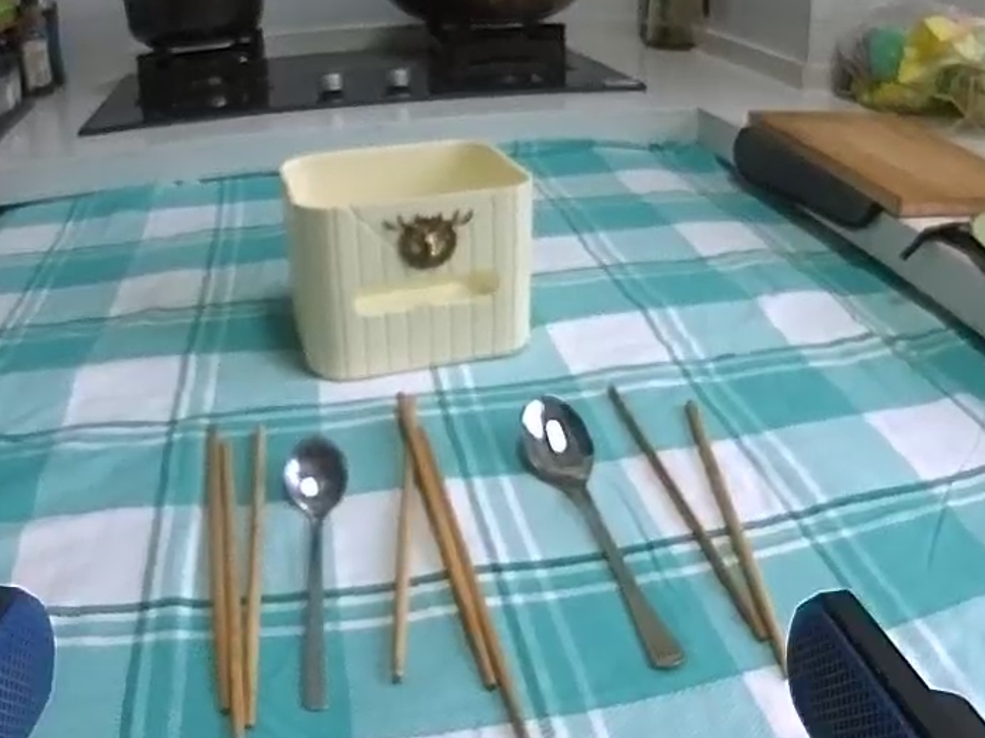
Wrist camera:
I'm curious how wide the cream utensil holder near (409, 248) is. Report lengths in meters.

0.159 m

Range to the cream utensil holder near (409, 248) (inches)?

22.0 in

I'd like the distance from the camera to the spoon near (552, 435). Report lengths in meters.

0.498 m

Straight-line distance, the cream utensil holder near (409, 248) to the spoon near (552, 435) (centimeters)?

15.2 cm

